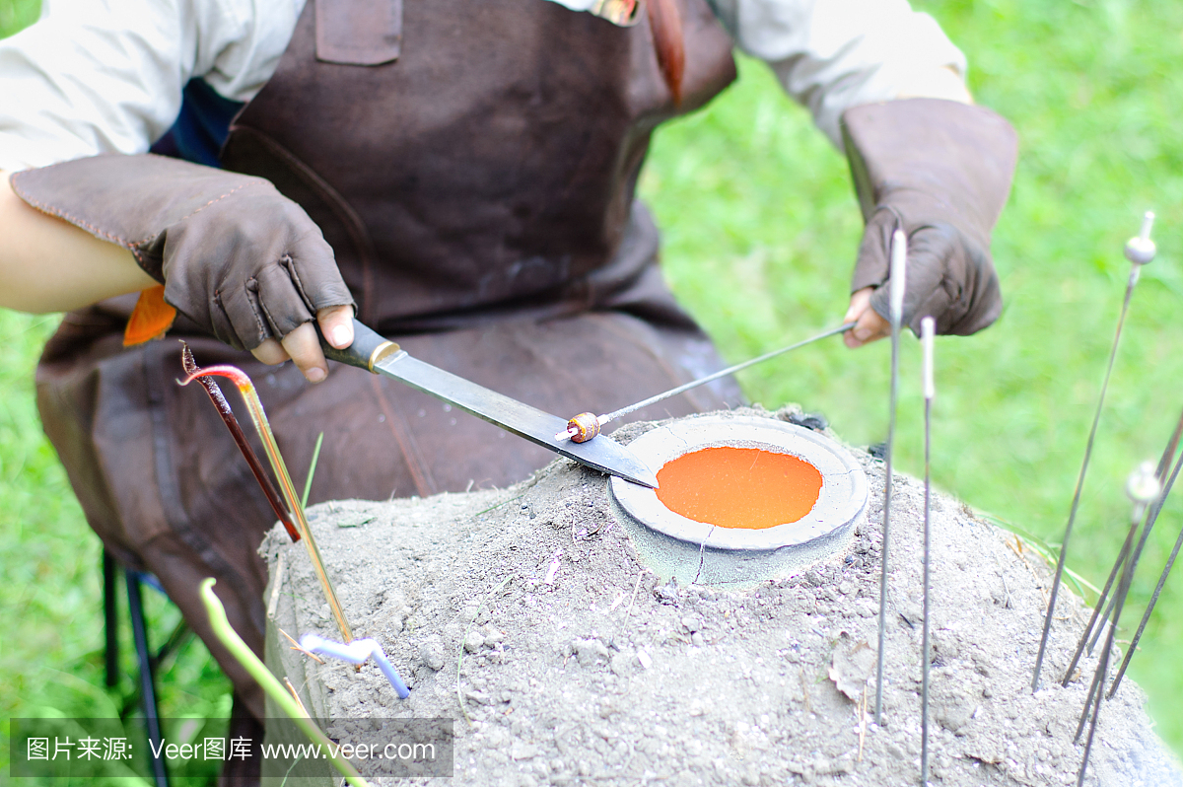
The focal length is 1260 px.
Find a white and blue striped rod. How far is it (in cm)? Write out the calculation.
Pixel: (356, 656)
Edges: (304, 634), (409, 690)
Apparent size = sqrt((409 - 304)^2 + (690 - 634)^2) = 119 px
Actual size: about 5.6 cm
Depth = focal length * actual size / apparent size = 1260 * 5.6 / 119 = 59.3 cm
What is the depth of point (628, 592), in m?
0.671
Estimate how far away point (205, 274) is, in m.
0.788
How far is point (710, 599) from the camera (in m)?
0.665
